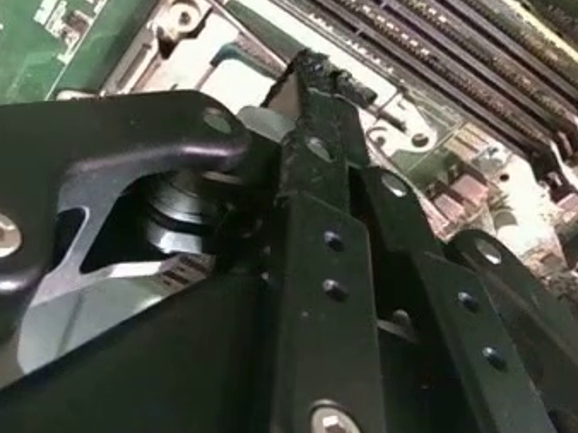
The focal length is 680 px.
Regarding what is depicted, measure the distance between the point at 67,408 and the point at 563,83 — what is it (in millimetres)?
168

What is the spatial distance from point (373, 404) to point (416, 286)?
2.8cm

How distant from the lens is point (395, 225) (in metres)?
0.112

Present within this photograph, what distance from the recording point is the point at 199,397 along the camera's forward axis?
7.0 cm

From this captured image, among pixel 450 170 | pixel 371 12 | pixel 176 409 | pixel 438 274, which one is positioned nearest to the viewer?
pixel 176 409

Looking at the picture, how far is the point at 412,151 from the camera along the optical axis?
214 mm

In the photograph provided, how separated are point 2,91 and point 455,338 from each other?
173mm

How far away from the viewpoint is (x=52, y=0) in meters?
0.184

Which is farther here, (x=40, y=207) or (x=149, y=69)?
(x=149, y=69)

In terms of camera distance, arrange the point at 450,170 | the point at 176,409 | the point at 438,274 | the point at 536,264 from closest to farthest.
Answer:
the point at 176,409, the point at 438,274, the point at 450,170, the point at 536,264

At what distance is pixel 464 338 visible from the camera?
85 millimetres

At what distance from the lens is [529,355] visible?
104 mm

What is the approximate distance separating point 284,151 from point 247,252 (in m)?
0.022

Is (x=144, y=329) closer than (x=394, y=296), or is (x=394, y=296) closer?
(x=144, y=329)

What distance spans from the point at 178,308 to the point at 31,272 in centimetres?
1.7

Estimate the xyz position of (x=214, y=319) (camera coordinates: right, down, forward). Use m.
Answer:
(-0.009, 0.012, 0.080)

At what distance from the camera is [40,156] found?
8.2cm

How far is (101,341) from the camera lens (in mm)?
71

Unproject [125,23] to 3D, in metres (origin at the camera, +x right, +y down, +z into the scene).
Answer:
(-0.047, -0.055, 0.188)

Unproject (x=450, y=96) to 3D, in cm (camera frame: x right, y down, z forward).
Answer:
(4.7, -3.5, 19.6)

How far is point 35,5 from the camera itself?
0.185m

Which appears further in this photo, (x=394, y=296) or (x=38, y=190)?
(x=394, y=296)

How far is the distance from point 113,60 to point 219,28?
3.8 centimetres
